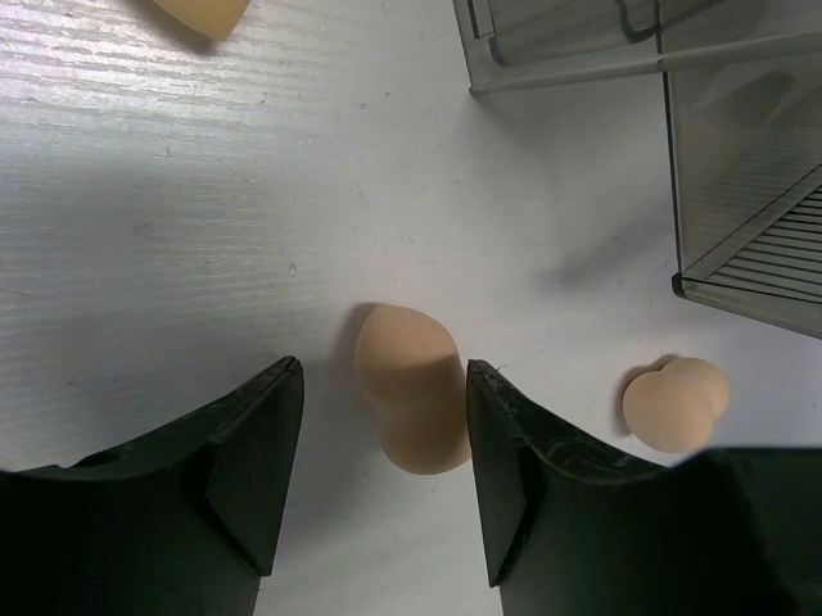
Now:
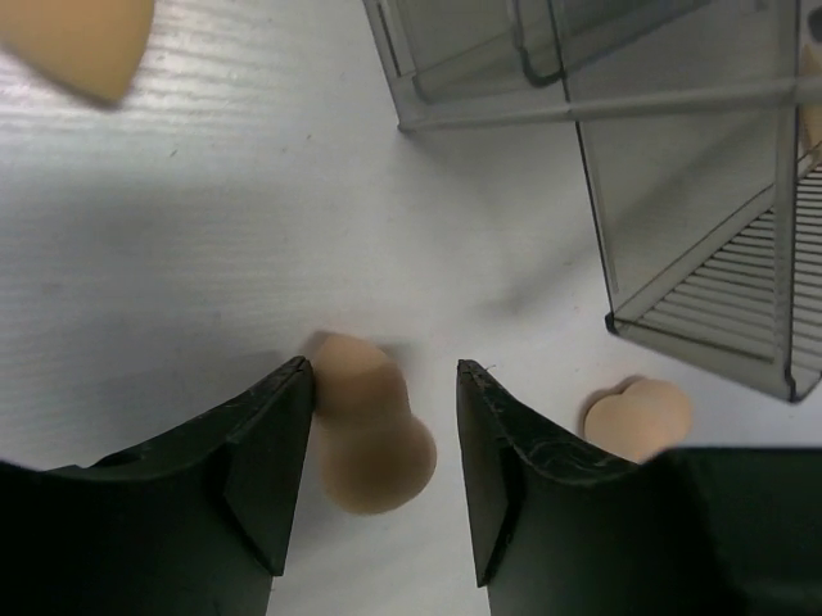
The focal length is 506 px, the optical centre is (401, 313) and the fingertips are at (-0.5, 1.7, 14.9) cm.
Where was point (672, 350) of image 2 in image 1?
[740, 308]
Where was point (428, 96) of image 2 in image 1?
[504, 58]
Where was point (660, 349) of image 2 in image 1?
[726, 309]
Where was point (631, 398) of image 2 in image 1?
[671, 374]
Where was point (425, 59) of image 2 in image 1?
[506, 20]
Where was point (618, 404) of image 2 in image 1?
[658, 380]
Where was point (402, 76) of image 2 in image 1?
[479, 38]
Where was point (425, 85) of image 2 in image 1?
[502, 47]
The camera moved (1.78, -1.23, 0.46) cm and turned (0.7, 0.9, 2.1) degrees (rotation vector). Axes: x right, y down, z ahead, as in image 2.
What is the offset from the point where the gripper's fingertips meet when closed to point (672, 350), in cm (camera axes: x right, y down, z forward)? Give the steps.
In image 1: (740, 308)
Lens distortion: small
With the camera's turn undone = (740, 308) rotated by (-0.7, -0.9, -2.1) degrees = (728, 302)
Disparity in x = 728 - 672 = 56 px
Pixels from centre = 728 - 401 = 327 px
Depth = (focal length × move right - pixels from centre × move ahead) / disparity = (506 × 1.78 - 327 × 0.46) / 56 = (900.68 - 150.42) / 56 = 750.26 / 56 = 13.4 cm
Right of the camera = (x - centre x) × depth / focal length = (672 - 401) × 13.4 / 506 = 7.2 cm
Down from the camera = (y - centre y) × depth / focal length = (350 - 313) × 13.4 / 506 = 1.0 cm
Offset = (right, down, depth) - fingertips = (7.2, 1.0, 13.4) - (-0.5, 1.7, 14.9) = (7.7, -0.7, -1.5) cm
Between the fingers? no
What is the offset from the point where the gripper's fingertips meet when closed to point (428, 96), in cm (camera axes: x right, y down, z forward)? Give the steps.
In image 1: (504, 58)
Lens distortion: small
With the camera's turn undone = (504, 58) rotated by (-0.7, -0.9, -2.1) degrees = (486, 63)
Disparity in x = 486 - 428 = 58 px
Pixels from centre = 486 - 401 = 85 px
Depth = (focal length × move right - pixels from centre × move ahead) / disparity = (506 × 1.78 - 85 × 0.46) / 58 = (900.68 - 39.1) / 58 = 861.58 / 58 = 14.9 cm
Right of the camera = (x - centre x) × depth / focal length = (428 - 401) × 14.9 / 506 = 0.8 cm
Down from the camera = (y - centre y) × depth / focal length = (96 - 313) × 14.9 / 506 = -6.4 cm
Offset = (right, down, depth) - fingertips = (0.8, -6.4, 14.9) - (-0.5, 1.7, 14.9) = (1.3, -8.1, 0.0) cm
Between the fingers? no
